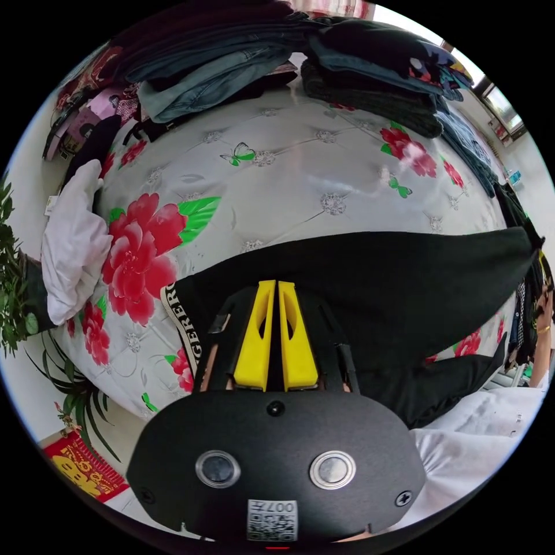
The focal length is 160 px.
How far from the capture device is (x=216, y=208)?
21.8cm

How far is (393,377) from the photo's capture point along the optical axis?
0.193 m

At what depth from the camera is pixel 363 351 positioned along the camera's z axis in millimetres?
198

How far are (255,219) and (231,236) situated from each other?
0.040m

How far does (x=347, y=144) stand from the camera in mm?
227

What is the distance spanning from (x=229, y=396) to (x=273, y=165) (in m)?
0.288

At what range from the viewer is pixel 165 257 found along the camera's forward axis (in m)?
0.214

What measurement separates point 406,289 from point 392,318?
0.051m

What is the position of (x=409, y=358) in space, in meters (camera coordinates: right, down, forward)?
(0.211, 0.124, 0.196)

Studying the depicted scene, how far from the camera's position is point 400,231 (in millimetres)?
217

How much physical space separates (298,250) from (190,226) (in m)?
0.165

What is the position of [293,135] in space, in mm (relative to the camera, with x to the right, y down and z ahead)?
(25, -270, 227)

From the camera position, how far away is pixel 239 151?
0.737ft

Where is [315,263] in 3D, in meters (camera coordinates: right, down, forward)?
(0.046, -0.023, 0.204)

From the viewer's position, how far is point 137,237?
21.6cm

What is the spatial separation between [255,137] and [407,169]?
31.4 cm

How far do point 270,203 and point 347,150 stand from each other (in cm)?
18.9

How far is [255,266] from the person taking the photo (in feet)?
0.656
